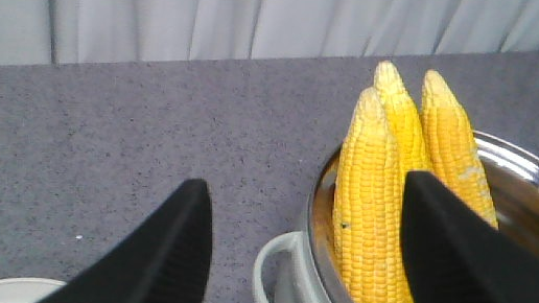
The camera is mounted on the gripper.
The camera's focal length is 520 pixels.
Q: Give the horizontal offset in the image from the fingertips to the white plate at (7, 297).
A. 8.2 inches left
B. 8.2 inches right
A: A. 8.2 inches left
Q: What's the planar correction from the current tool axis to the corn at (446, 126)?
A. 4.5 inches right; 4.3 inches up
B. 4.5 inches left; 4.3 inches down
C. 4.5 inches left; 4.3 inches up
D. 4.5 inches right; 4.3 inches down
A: D. 4.5 inches right; 4.3 inches down
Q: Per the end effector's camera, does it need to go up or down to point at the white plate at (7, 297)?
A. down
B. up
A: A. down
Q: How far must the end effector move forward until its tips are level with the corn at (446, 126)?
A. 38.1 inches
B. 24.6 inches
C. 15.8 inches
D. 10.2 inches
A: D. 10.2 inches
